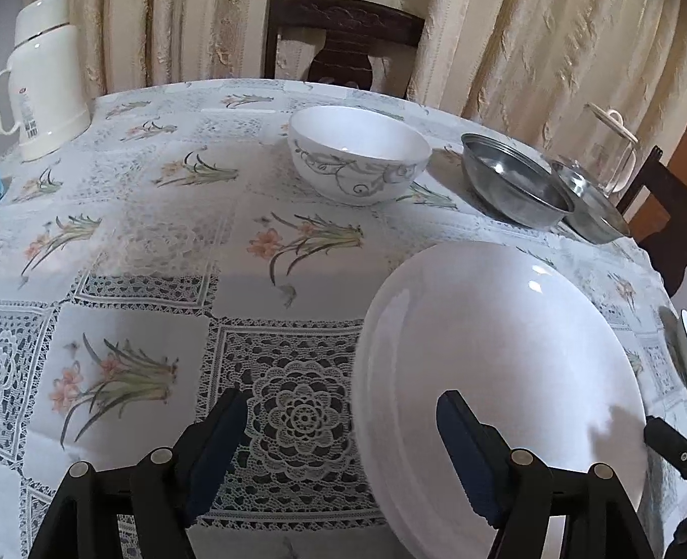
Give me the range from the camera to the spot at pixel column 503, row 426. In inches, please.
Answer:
5.6 inches.
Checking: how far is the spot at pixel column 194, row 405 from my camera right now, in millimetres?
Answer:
123 millimetres.
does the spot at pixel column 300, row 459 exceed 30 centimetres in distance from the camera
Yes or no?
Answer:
No.
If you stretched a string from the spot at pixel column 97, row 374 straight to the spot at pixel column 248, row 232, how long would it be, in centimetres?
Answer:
13.1 centimetres.
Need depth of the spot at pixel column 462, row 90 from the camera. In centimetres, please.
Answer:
61.1 centimetres.
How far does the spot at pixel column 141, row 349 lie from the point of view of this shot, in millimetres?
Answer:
134 millimetres.
